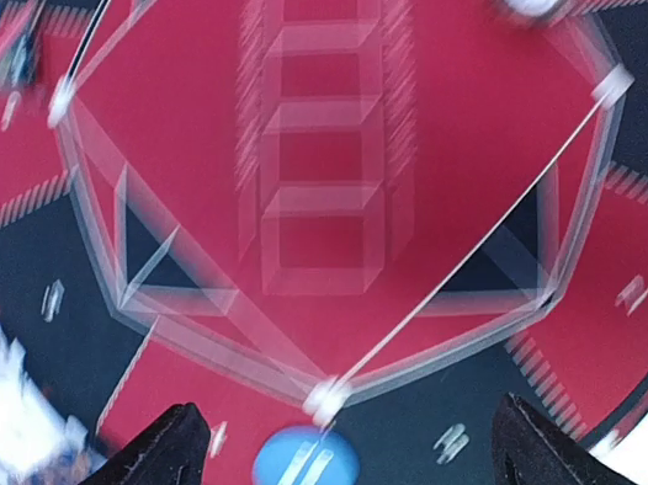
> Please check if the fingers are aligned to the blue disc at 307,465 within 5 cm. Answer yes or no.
No.
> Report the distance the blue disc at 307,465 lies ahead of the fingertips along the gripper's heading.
Still 2 in.
